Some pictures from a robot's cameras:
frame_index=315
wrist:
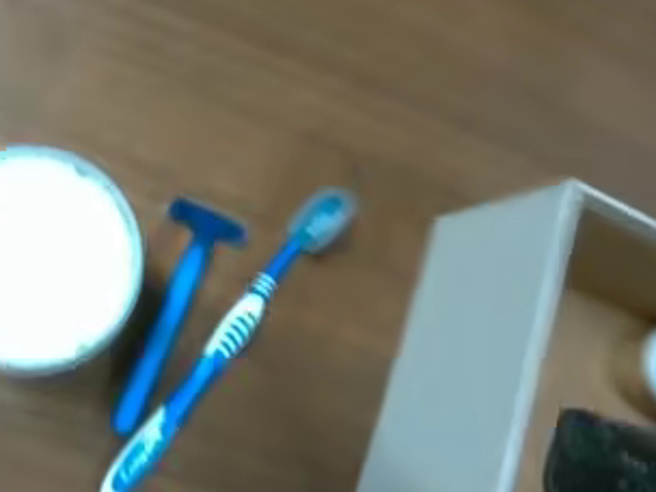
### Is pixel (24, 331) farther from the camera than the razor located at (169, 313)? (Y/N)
N

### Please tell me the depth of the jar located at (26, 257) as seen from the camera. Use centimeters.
23.9 centimeters

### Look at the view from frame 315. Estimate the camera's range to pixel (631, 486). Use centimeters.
8.5 centimeters

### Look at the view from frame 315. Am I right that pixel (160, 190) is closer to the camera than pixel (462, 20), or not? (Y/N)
Y

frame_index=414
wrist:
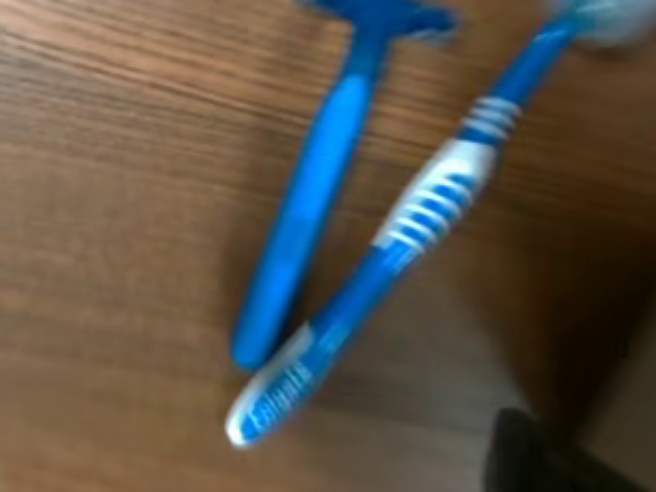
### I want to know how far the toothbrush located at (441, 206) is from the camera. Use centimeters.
19.3 centimeters

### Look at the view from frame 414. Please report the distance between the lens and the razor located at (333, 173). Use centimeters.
18.5 centimeters

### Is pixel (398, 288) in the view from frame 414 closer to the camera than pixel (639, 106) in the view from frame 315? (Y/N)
Y

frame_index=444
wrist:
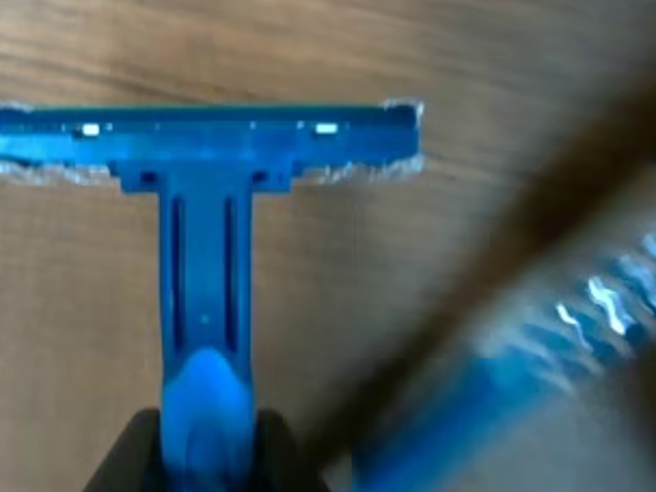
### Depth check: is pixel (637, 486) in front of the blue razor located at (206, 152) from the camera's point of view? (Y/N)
N

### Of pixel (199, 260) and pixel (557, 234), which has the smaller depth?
pixel (199, 260)

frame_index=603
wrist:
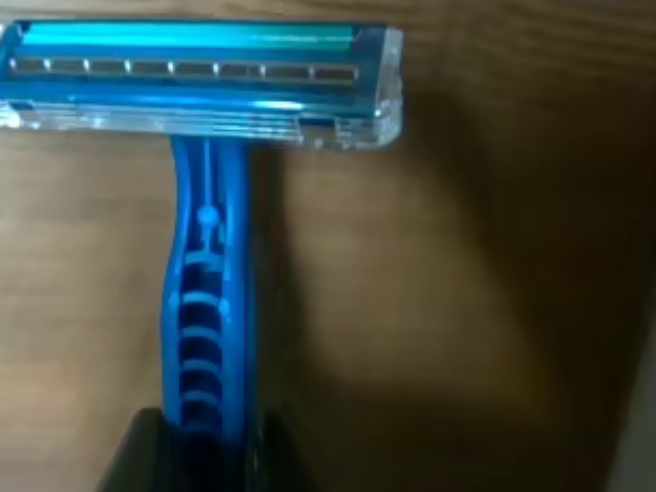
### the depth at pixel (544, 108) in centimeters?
10.7 centimeters

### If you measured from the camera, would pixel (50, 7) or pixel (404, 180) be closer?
pixel (50, 7)

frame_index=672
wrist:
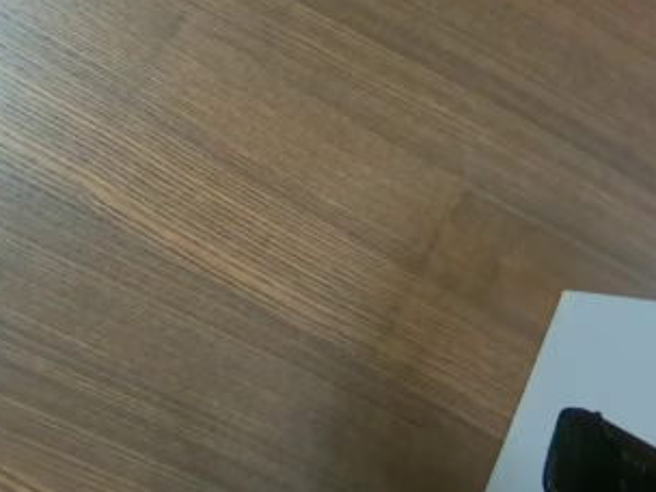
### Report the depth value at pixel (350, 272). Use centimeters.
34.9 centimeters

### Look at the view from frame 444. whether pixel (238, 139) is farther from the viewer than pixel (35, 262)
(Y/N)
N

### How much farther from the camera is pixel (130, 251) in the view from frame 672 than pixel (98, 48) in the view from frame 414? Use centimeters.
13.7 centimeters

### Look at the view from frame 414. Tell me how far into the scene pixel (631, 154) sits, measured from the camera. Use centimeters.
20.9 centimeters

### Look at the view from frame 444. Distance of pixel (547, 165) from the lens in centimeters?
10.2 centimeters

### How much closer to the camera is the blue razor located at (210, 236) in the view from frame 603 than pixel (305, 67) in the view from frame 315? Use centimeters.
30.3 centimeters

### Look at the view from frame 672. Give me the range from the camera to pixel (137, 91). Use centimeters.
31.6 centimeters

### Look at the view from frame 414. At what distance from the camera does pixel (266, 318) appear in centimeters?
20.2 centimeters

